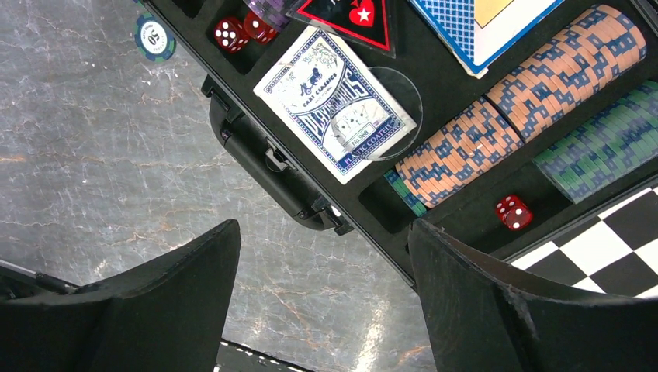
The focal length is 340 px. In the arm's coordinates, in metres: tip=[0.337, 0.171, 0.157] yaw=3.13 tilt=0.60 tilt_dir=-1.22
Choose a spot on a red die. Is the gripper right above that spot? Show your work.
Red die: at (259, 30)
Going straight down, the gripper lands at: (355, 170)
Gap right in the image: about -0.069 m
Gap up in the image: about 0.091 m
Image right, in the arm's axes = (cos(yaw), sin(yaw)) = (cos(3.13), sin(3.13)) = (-1.000, 0.012)
Image up, in the arm's axes = (-sin(yaw), cos(yaw)) = (-0.012, -1.000)
Move = gap right * image right + gap up * image up = -0.069 * (-1.000, 0.012) + 0.091 * (-0.012, -1.000) = (0.068, -0.092) m
Target = tip + move = (0.337, 0.171) + (0.068, -0.092) = (0.405, 0.079) m
Length of the move = sqrt(0.068^2 + (-0.092)^2) = 0.114 m
Lined up (within 0.02 m)? 0.114 >= 0.02, so no
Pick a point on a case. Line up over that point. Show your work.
Case: at (359, 205)
Going straight down, the gripper lands at: (355, 170)
Gap right in the image: about 0.003 m
Gap up in the image: about -0.028 m
Image right, in the arm's axes = (cos(yaw), sin(yaw)) = (cos(3.13), sin(3.13)) = (-1.000, 0.012)
Image up, in the arm's axes = (-sin(yaw), cos(yaw)) = (-0.012, -1.000)
Move = gap right * image right + gap up * image up = 0.003 * (-1.000, 0.012) + (-0.028) * (-0.012, -1.000) = (-0.003, 0.028) m
Target = tip + move = (0.337, 0.171) + (-0.003, 0.028) = (0.334, 0.199) m
Length of the move = sqrt((-0.003)^2 + 0.028^2) = 0.028 m
Lined up before moving (within 0.02 m)? 0.028 >= 0.02, so no
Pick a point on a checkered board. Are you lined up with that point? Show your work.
Checkered board: at (599, 259)
Going straight down, the gripper lands at: (355, 170)
Gap right in the image: about 0.194 m
Gap up in the image: about -0.079 m
Image right, in the arm's axes = (cos(yaw), sin(yaw)) = (cos(3.13), sin(3.13)) = (-1.000, 0.012)
Image up, in the arm's axes = (-sin(yaw), cos(yaw)) = (-0.012, -1.000)
Move = gap right * image right + gap up * image up = 0.194 * (-1.000, 0.012) + (-0.079) * (-0.012, -1.000) = (-0.193, 0.081) m
Target = tip + move = (0.337, 0.171) + (-0.193, 0.081) = (0.144, 0.252) m
Length of the move = sqrt((-0.193)^2 + 0.081^2) = 0.209 m
Lined up (within 0.02 m)? 0.209 >= 0.02, so no
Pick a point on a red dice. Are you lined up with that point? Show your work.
Red dice: at (514, 215)
Going straight down, the gripper lands at: (355, 170)
Gap right in the image: about 0.109 m
Gap up in the image: about -0.028 m
Image right, in the arm's axes = (cos(yaw), sin(yaw)) = (cos(3.13), sin(3.13)) = (-1.000, 0.012)
Image up, in the arm's axes = (-sin(yaw), cos(yaw)) = (-0.012, -1.000)
Move = gap right * image right + gap up * image up = 0.109 * (-1.000, 0.012) + (-0.028) * (-0.012, -1.000) = (-0.109, 0.029) m
Target = tip + move = (0.337, 0.171) + (-0.109, 0.029) = (0.228, 0.200) m
Length of the move = sqrt((-0.109)^2 + 0.029^2) = 0.113 m
Lined up (within 0.02 m)? 0.113 >= 0.02, so no
